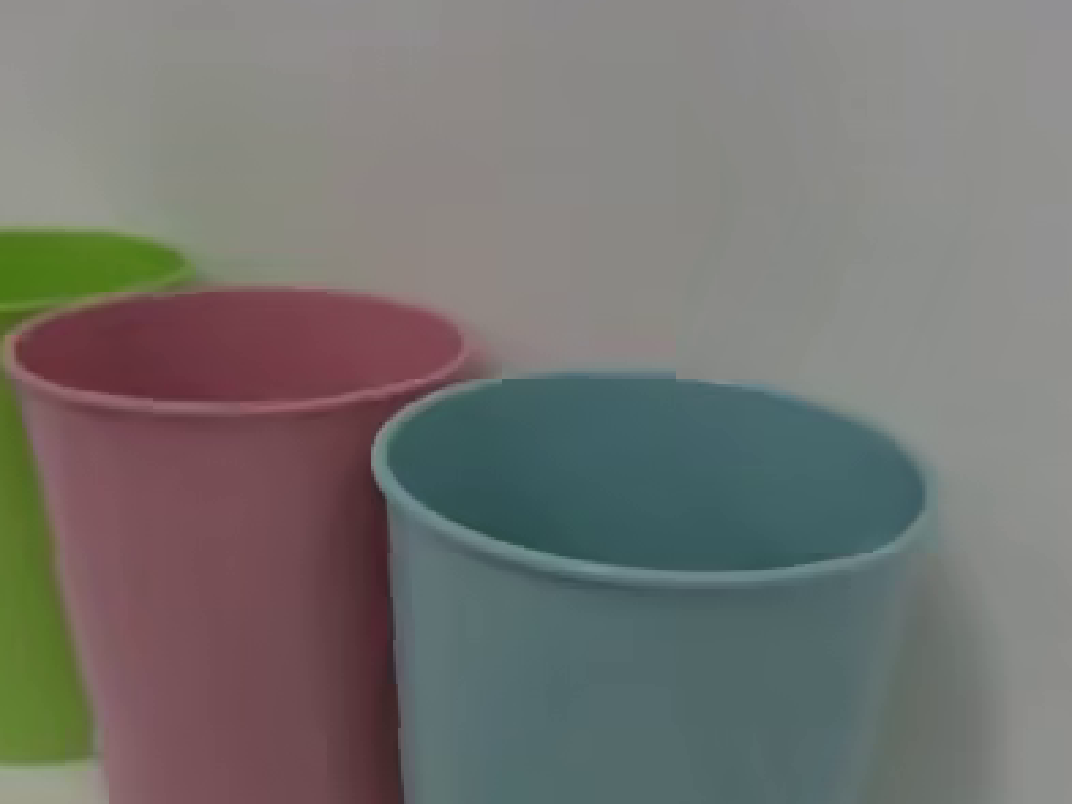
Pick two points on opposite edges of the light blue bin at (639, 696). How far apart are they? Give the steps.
Physical span ≈ 13.6 cm
Edges: (407, 785), (866, 745)
Apparent span = √((866 − 407)² + (785 − 745)²) = 461 px
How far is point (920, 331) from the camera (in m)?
0.352
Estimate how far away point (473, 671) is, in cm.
27.4
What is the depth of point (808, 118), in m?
0.346
